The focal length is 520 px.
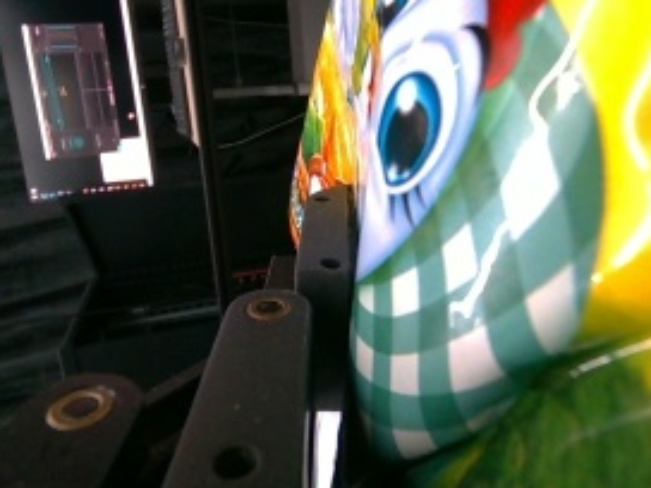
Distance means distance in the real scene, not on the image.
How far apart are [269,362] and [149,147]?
66.54 inches

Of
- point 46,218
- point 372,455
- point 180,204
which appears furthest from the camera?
point 46,218

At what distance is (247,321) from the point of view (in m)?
0.081

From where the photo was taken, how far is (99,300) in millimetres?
1915

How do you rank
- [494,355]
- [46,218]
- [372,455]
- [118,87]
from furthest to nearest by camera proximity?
[46,218] → [118,87] → [372,455] → [494,355]

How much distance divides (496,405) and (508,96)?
0.037 metres

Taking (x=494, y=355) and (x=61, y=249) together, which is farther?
(x=61, y=249)

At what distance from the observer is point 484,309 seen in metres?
0.061

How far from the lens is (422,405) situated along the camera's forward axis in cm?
7.1

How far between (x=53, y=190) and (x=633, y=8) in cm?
179.2

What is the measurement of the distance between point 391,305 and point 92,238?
6.272 ft

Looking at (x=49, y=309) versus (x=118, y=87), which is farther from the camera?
(x=49, y=309)

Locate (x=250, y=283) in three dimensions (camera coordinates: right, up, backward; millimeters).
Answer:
(-297, -157, -2108)

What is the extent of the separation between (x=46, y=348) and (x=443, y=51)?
245.2 cm

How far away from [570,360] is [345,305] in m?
0.046

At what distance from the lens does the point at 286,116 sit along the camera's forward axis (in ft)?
6.295

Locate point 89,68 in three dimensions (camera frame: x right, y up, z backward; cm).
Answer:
(-69.5, 52.2, -156.5)

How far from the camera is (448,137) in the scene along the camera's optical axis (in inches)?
2.60

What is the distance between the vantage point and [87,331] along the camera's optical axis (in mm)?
1666

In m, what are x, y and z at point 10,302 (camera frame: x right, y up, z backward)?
(-1.237, -0.230, -2.121)

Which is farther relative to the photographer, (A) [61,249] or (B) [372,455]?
(A) [61,249]

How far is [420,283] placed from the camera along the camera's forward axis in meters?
0.071

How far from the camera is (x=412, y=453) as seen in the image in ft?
0.248
